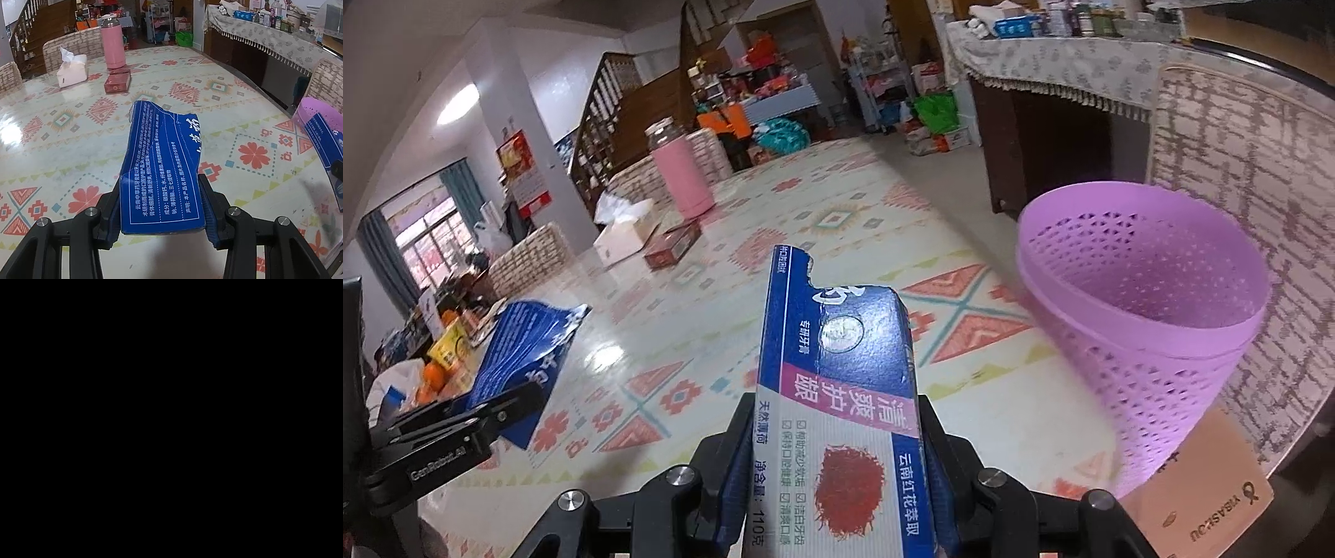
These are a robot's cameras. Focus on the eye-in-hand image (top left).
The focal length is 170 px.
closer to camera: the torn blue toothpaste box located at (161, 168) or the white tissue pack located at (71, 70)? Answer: the torn blue toothpaste box
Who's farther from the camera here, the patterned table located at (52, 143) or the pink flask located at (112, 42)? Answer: the pink flask
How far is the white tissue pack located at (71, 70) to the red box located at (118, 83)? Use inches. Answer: approx. 7.2 in
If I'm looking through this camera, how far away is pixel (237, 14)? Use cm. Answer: approx. 108.1 cm
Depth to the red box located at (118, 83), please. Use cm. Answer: approx. 37.4 cm
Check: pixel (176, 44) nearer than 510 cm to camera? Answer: yep
